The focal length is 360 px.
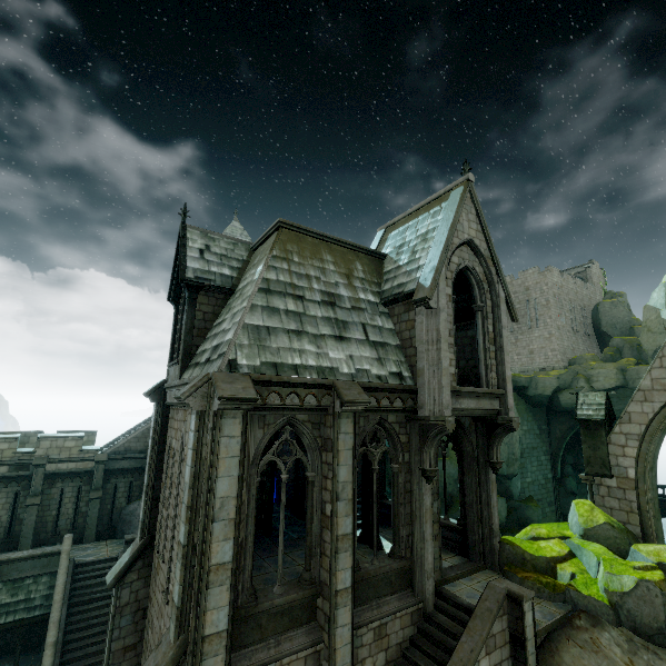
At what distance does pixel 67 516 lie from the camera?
69.3 feet

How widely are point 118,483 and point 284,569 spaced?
619 inches

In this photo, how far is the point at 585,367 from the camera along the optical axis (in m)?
35.3

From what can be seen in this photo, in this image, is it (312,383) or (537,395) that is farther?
(537,395)

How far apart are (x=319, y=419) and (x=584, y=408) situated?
12.4m

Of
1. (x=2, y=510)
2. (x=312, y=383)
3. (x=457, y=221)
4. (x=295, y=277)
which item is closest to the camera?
(x=312, y=383)

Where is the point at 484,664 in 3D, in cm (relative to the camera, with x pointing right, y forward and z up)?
(377, 879, -823)

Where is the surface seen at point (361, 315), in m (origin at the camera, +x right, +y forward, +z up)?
(1.07, 12.92, 0.65)

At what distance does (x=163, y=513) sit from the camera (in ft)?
40.7

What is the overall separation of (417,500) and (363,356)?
5061 mm

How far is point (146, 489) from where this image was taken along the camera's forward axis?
13.3 meters

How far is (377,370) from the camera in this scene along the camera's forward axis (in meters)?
11.7

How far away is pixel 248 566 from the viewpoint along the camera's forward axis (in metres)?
8.64

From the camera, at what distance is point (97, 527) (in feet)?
71.5

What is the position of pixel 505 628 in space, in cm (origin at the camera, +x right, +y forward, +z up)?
(460, 942, -787)

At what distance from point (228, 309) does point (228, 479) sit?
6.16 meters

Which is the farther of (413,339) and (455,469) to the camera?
(455,469)

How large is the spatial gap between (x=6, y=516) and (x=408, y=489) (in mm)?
22364

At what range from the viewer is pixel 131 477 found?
2308cm

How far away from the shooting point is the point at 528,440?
3503 cm

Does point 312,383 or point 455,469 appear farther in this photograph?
point 455,469

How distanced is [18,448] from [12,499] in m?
2.71

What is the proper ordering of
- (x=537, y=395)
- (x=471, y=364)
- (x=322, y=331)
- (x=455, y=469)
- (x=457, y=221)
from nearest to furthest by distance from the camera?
(x=322, y=331)
(x=457, y=221)
(x=471, y=364)
(x=455, y=469)
(x=537, y=395)
